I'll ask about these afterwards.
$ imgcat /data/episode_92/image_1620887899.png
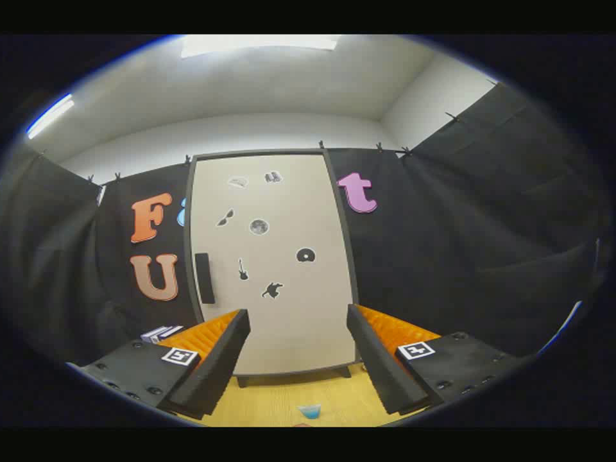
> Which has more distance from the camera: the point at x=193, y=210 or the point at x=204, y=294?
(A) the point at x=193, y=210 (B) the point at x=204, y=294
(A) the point at x=193, y=210
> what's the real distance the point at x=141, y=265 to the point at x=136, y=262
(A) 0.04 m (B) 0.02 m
(A) 0.04 m
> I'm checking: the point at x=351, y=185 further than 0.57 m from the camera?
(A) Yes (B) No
(A) Yes
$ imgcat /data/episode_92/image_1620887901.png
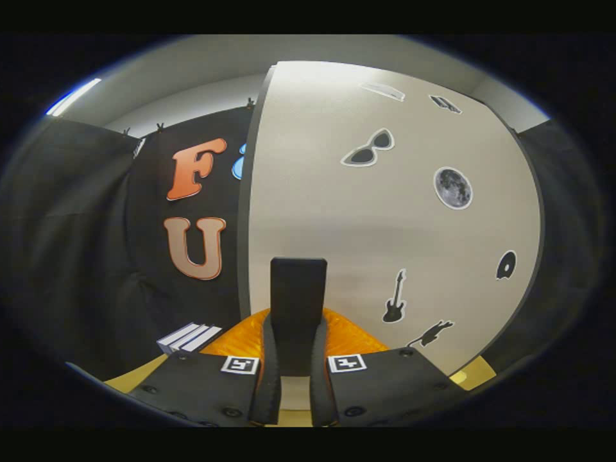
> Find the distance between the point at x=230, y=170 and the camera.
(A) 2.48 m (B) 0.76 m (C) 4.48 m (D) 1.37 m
(B) 0.76 m
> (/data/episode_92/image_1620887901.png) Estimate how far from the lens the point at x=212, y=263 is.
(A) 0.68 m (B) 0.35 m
(A) 0.68 m
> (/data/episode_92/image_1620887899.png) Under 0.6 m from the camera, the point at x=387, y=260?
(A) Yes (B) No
(B) No
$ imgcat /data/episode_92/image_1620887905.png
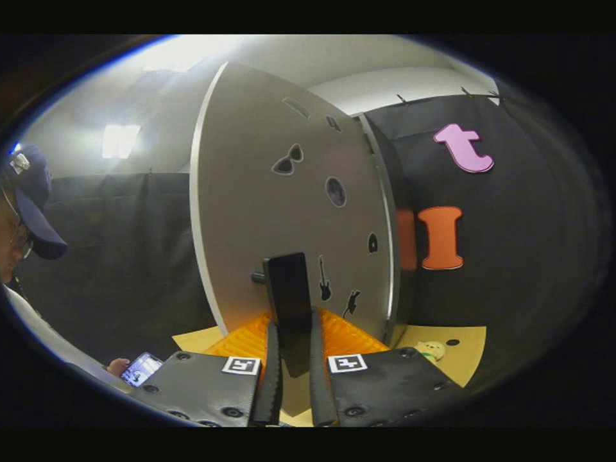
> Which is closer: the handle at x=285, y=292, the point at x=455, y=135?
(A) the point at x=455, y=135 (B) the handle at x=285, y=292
(B) the handle at x=285, y=292
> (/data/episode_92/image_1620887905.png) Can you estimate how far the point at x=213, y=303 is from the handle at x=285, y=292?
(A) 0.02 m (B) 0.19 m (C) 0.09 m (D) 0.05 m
(D) 0.05 m
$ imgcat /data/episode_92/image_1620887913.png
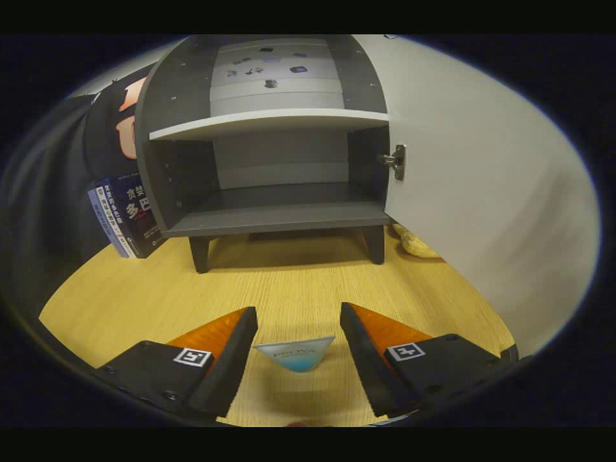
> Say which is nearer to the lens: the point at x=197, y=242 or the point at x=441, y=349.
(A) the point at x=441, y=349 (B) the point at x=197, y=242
(A) the point at x=441, y=349
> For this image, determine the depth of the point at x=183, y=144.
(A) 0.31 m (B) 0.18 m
(A) 0.31 m
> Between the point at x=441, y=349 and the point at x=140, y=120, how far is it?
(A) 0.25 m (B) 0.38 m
(B) 0.38 m
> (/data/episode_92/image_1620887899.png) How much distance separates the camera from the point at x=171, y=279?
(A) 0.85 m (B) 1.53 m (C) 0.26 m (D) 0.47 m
(A) 0.85 m
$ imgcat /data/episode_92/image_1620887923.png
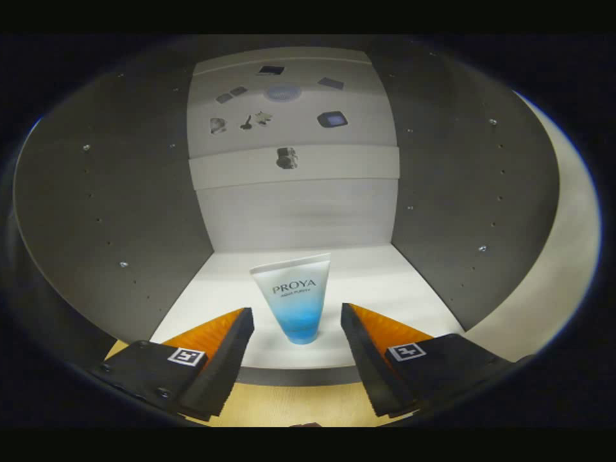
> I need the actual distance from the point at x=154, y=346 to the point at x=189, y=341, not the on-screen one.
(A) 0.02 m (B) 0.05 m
(A) 0.02 m
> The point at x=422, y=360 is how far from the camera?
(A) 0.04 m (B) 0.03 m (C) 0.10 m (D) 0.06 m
(D) 0.06 m
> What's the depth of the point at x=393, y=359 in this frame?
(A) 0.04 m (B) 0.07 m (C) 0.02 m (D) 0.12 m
(B) 0.07 m
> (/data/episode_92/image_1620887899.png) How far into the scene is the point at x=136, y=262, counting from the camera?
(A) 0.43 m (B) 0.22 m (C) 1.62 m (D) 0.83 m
(D) 0.83 m
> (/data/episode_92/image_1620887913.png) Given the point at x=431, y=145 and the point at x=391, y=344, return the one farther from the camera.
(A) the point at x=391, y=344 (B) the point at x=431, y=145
(B) the point at x=431, y=145
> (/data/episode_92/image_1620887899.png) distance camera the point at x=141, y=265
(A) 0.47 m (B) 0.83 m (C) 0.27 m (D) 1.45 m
(B) 0.83 m
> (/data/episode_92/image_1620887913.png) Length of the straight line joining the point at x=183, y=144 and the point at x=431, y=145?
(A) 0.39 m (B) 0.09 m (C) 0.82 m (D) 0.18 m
(A) 0.39 m
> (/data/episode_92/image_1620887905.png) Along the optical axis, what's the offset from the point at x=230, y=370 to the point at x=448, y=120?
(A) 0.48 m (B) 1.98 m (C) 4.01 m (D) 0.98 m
(A) 0.48 m
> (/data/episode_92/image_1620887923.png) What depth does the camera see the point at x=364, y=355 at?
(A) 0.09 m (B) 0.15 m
(A) 0.09 m
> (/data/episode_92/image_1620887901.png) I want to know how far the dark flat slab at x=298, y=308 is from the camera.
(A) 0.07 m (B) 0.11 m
(B) 0.11 m
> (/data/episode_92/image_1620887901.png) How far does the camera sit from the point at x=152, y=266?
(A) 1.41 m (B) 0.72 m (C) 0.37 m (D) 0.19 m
(B) 0.72 m
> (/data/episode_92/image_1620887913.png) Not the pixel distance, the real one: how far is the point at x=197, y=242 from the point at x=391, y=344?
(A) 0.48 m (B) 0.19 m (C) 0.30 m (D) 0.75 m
(C) 0.30 m
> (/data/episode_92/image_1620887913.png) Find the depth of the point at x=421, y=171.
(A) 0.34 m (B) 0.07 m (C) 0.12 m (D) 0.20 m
(D) 0.20 m
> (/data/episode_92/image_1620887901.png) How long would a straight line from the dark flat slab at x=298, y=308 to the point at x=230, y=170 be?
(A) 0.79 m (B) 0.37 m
(A) 0.79 m
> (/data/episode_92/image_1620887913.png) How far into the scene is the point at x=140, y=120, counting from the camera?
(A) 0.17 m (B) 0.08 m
(A) 0.17 m
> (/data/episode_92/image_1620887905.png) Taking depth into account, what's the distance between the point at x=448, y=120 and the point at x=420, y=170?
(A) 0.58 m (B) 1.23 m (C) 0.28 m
(C) 0.28 m
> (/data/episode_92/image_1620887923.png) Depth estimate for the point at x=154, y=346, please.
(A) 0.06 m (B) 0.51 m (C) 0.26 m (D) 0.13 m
(A) 0.06 m
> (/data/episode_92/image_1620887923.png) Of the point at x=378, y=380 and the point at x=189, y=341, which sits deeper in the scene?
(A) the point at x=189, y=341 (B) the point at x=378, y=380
(A) the point at x=189, y=341
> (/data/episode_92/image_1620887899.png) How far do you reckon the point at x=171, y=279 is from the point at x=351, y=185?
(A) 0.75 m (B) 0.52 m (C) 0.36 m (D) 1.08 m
(D) 1.08 m
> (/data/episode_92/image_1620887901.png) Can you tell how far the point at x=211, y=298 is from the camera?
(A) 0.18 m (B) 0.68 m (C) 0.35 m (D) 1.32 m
(B) 0.68 m
